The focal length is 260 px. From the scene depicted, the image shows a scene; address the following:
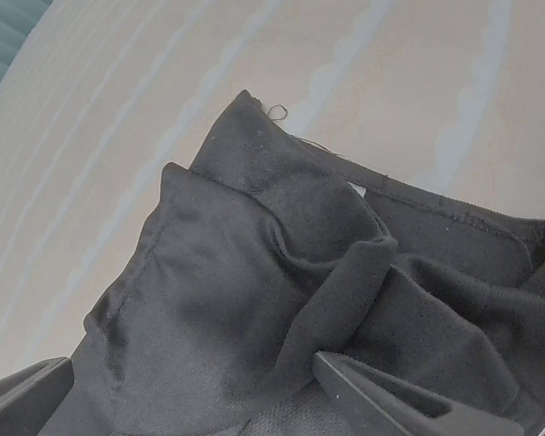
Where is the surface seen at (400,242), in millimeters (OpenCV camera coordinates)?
(55, 10, 114)

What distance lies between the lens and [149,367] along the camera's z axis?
0.414 feet

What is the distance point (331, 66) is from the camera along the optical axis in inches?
5.94

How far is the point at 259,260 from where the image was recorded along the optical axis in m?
0.127

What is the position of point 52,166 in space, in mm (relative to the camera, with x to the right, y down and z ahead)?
(-247, -65, 230)

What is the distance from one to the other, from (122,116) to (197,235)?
0.492 ft

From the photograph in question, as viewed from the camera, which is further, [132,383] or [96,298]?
[96,298]

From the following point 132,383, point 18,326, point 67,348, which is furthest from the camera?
point 18,326

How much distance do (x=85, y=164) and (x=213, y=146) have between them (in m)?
0.154

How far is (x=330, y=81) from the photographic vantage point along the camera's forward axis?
14.9 cm

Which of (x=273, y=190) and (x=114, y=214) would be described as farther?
(x=114, y=214)

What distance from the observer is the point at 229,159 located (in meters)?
0.142

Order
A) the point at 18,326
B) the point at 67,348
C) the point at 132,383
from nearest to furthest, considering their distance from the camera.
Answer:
the point at 132,383, the point at 67,348, the point at 18,326

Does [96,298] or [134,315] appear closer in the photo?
[134,315]

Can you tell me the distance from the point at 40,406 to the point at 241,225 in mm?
114

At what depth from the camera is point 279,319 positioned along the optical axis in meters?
0.115

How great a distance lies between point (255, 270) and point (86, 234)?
154 millimetres

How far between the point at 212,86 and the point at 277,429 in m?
0.205

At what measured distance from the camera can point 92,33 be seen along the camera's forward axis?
0.291 metres

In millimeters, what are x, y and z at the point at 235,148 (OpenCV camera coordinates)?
(-19, -37, 139)

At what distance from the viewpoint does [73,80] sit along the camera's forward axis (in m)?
0.268

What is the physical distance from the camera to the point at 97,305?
0.138m

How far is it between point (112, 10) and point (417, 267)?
18.69 inches
